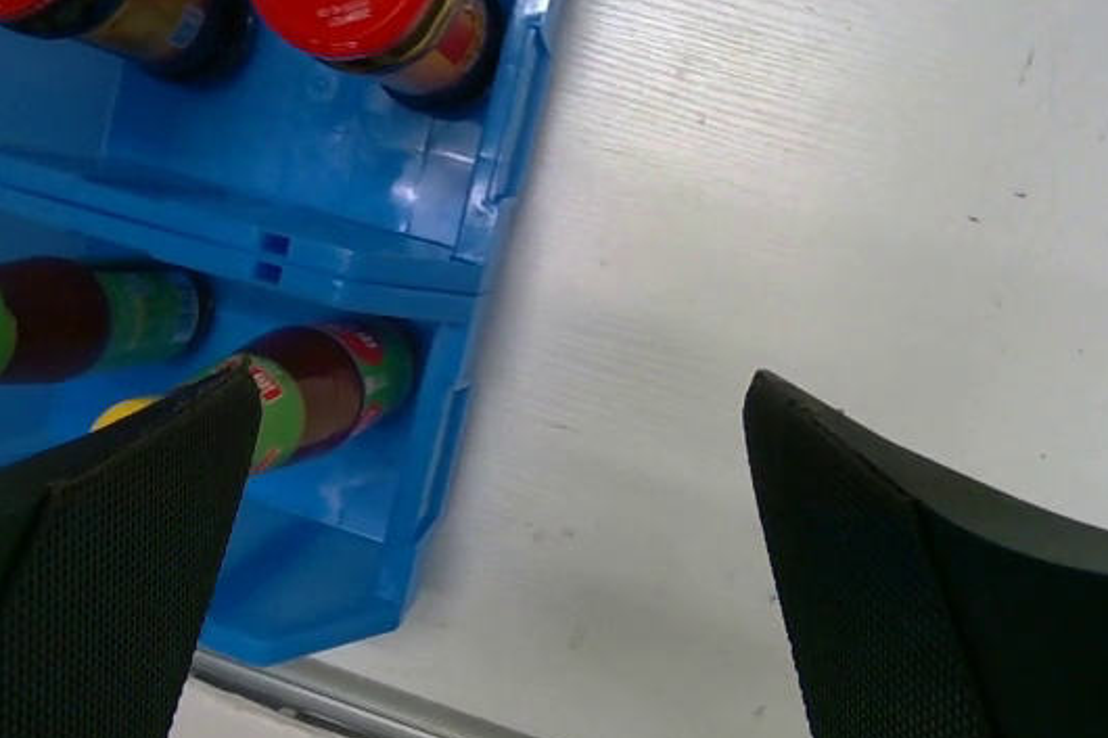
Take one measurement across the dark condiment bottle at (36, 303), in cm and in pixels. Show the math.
Actual span ≈ 4.8 cm
Edges: (35, 258), (38, 381)
Span in the image = √((38 - 35)² + (381 - 258)²) = 123 px
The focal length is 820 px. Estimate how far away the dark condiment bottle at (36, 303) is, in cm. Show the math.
Depth = focal length · actual span / span in the image = 820 · 4.8 / 123 = 32.0 cm
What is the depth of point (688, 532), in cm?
39.0
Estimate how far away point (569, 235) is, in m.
0.392
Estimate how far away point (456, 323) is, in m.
0.341
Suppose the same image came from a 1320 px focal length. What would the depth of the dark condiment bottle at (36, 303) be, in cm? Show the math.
Depth = focal length · actual span / span in the image = 1320 · 4.8 / 123 = 51.5 cm
